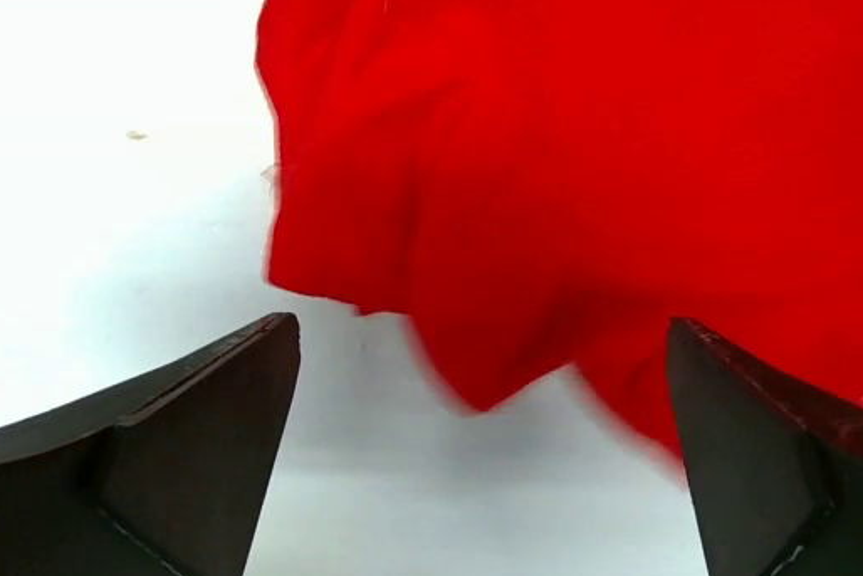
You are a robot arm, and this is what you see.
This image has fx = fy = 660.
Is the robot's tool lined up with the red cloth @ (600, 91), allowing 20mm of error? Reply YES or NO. NO
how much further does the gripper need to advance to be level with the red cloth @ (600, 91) 3.7in
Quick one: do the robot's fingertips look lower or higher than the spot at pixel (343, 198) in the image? lower
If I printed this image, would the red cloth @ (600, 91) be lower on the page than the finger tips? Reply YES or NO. NO
